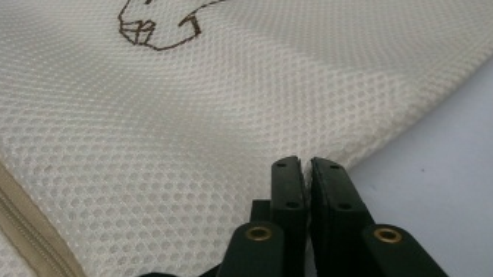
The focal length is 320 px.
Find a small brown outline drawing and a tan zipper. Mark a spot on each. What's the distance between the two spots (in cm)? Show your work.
Small brown outline drawing: pixel (145, 25), depth ≈ 17.4 cm
Tan zipper: pixel (31, 235), depth ≈ 10.6 cm
Difference in the image plane ≈ 10.2 cm
Depth difference = 17.4 - 10.6 = 6.8 cm
Total distance = √(difference in the image plane² + depth difference²) = √(10.2² + 6.8²) = 12.3 cm
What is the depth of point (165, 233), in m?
0.097
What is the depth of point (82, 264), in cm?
9.6
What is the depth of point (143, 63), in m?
0.164
